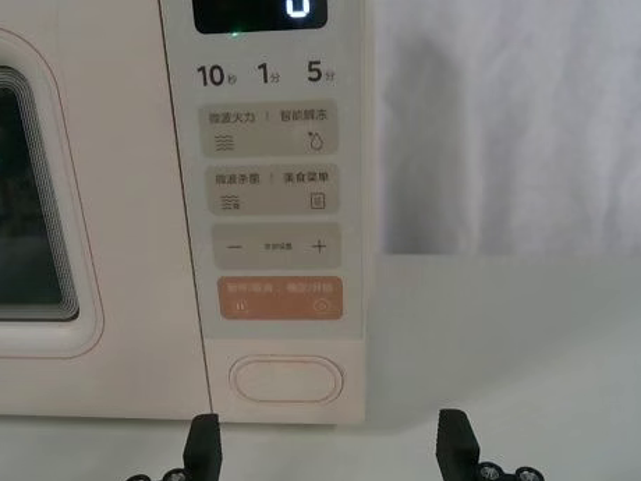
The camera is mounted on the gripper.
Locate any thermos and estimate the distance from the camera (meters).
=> This photo doesn't show any thermos.
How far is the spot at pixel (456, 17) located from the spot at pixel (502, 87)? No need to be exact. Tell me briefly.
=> About 0.08 meters apart.
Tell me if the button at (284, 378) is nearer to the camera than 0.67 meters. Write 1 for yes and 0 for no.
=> 1
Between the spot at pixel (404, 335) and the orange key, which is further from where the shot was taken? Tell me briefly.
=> The spot at pixel (404, 335) is deeper.
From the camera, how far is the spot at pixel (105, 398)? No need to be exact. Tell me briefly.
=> Approximately 0.29 meters.
